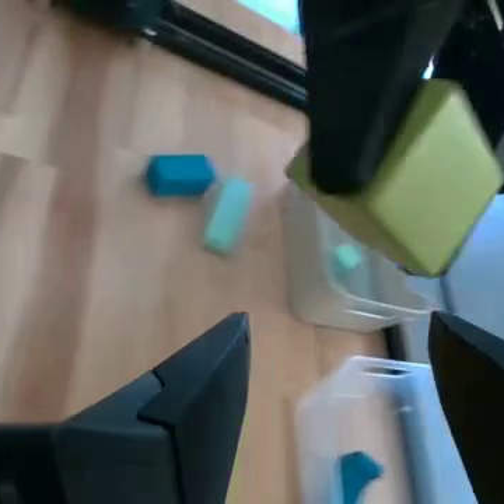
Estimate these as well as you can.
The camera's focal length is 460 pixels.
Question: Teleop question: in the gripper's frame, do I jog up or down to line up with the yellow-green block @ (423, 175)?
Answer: up

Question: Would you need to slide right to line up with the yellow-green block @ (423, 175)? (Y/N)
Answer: Y

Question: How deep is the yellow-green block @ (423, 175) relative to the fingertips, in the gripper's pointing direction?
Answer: 6 mm

